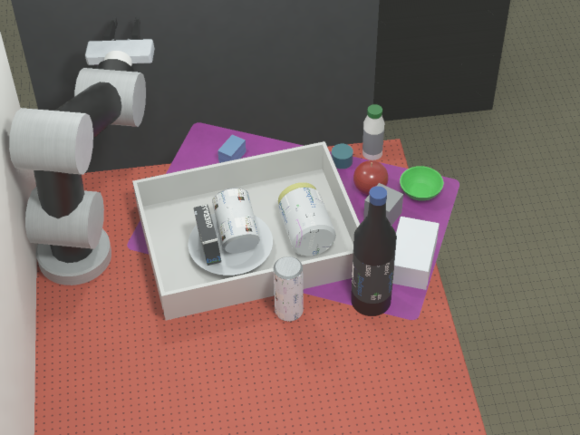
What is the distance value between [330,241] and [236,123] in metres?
0.676

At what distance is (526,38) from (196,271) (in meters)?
2.136

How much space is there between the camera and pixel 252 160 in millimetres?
2260

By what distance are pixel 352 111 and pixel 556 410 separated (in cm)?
94.6

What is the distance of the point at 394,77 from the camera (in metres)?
3.483

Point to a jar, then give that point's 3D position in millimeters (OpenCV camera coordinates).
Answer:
(305,219), at (30, 4, 2126)

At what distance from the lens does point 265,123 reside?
9.015ft

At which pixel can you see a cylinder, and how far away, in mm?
(343, 156), 2321 mm

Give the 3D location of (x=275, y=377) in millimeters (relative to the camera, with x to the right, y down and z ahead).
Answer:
(-27, 287, 1998)

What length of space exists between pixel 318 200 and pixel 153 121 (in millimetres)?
678

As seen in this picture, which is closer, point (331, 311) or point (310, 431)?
point (310, 431)

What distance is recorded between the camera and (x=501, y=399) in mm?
2922

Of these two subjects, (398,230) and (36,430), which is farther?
(398,230)

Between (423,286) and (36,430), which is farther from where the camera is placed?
(423,286)

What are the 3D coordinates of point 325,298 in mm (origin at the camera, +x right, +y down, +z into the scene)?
(68, 154, 2113)

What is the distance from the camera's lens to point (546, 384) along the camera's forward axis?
295.0cm

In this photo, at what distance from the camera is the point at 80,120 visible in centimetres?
193.6

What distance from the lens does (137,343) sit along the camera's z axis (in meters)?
2.050

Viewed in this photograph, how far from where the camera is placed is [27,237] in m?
2.073
